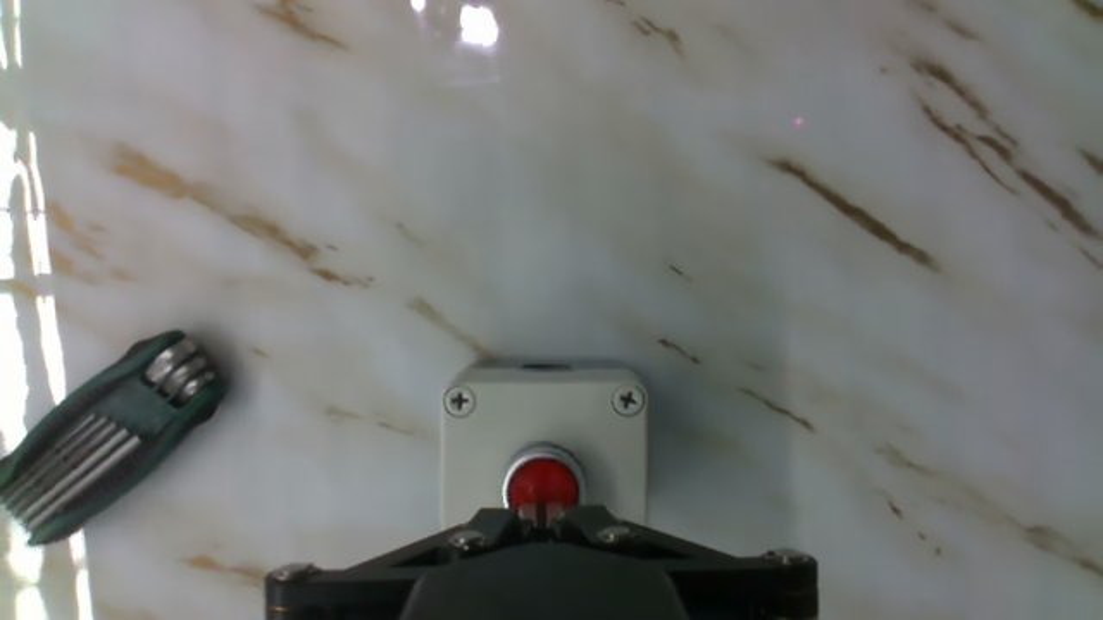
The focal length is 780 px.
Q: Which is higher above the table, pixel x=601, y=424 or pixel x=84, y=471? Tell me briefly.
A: It's pixel x=601, y=424.
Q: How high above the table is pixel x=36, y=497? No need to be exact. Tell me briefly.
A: Its height is 19 mm.
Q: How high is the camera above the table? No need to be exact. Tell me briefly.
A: It's 349 mm up.
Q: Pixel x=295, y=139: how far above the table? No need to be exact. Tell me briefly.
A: Its height is 0 mm.
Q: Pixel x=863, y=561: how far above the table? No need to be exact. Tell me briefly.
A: It's 0 mm up.
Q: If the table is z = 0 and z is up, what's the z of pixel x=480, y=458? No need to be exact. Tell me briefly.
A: Its height is 80 mm.
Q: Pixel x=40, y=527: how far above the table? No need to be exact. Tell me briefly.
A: It's 20 mm up.
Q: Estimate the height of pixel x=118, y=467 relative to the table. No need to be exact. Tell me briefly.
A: It's 17 mm up.
